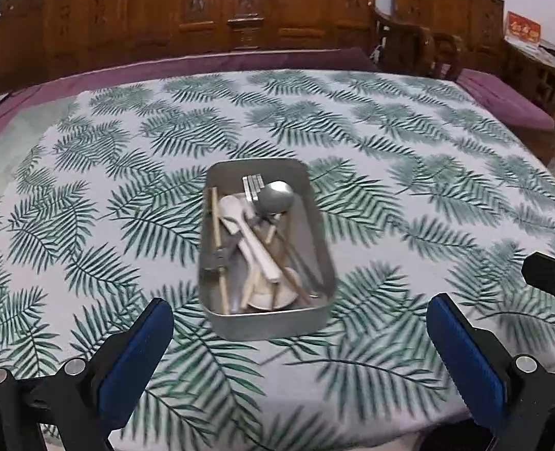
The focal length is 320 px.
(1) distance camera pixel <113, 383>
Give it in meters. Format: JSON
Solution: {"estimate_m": 0.073}
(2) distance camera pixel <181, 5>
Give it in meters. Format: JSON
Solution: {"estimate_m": 1.114}
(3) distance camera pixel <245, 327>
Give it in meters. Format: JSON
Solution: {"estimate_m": 0.260}
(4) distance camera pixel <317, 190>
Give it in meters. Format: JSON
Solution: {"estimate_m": 0.430}
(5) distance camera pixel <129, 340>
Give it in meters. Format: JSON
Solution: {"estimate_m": 0.091}
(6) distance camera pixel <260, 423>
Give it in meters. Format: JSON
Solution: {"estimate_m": 0.230}
